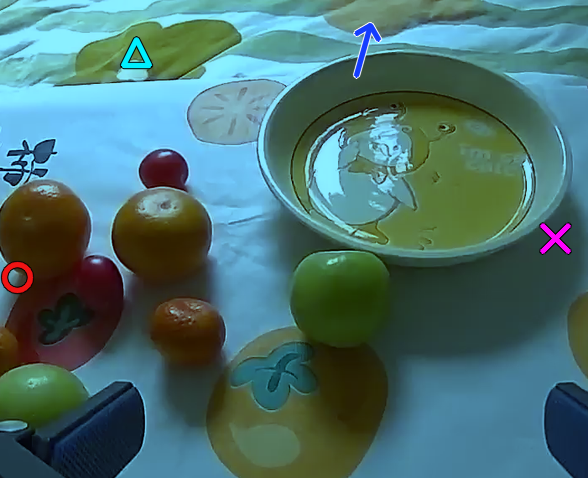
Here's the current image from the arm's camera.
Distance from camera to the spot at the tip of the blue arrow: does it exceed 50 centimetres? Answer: yes
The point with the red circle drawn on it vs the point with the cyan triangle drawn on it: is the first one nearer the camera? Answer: yes
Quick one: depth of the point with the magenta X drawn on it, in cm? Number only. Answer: 37.1
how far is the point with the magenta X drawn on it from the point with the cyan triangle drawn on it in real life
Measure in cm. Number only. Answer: 70.8
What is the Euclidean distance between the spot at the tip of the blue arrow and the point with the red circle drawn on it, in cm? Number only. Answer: 66.8
